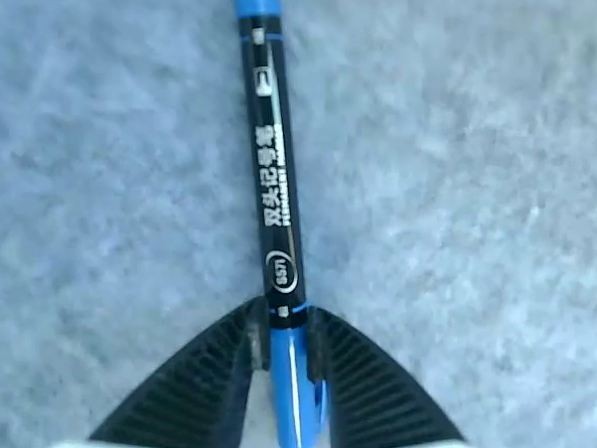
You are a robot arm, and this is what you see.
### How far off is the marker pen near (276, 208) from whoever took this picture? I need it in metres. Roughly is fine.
0.11 m

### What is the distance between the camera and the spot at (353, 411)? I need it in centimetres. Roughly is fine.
9 cm

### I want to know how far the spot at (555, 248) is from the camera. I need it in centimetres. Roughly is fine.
12 cm

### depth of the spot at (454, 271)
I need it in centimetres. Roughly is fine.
12 cm

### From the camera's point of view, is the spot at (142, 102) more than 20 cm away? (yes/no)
No

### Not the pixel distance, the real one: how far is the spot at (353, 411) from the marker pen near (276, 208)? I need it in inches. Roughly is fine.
2 in

